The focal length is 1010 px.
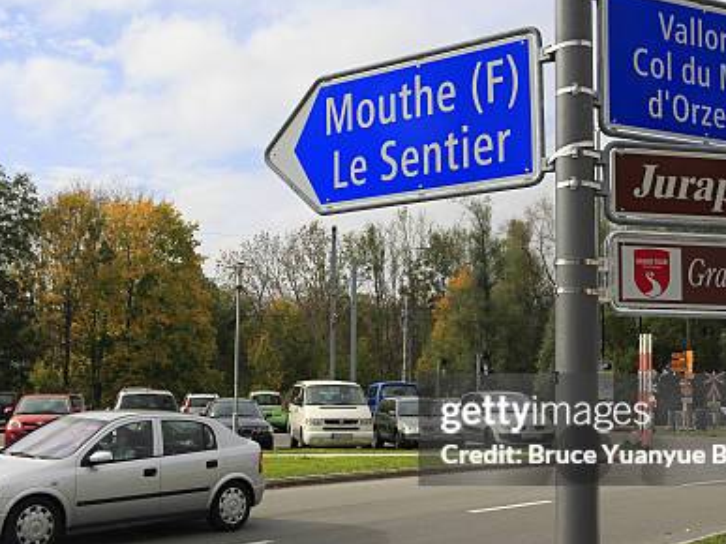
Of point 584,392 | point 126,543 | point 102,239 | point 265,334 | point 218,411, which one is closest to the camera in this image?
point 584,392

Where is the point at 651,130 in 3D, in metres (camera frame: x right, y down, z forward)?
(0.95, -0.47, 3.40)

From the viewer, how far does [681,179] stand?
3400 millimetres

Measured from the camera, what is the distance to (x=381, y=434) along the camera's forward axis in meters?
32.0

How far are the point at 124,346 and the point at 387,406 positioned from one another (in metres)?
24.9

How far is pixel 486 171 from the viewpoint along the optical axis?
3360mm

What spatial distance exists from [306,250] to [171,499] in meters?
60.5

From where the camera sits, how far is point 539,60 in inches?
131

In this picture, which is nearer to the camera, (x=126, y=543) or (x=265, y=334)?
(x=126, y=543)

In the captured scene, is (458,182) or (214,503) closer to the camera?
(458,182)

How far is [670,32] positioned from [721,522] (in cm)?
1278

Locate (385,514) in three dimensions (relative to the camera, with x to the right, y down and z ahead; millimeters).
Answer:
(330, 3571, 14800)

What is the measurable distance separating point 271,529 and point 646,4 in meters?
10.8

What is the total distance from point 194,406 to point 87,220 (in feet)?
70.4

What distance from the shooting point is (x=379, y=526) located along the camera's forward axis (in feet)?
44.6

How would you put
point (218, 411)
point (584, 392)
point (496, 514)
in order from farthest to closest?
1. point (218, 411)
2. point (496, 514)
3. point (584, 392)

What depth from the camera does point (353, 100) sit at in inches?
145

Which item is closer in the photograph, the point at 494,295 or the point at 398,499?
the point at 398,499

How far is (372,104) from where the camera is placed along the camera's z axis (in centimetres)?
363

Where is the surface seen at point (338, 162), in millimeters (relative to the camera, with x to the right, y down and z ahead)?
(-90, -399, 3691)

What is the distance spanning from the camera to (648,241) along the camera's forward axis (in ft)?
10.8

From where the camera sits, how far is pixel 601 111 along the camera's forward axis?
10.9 ft

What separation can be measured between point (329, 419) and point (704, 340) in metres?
39.2
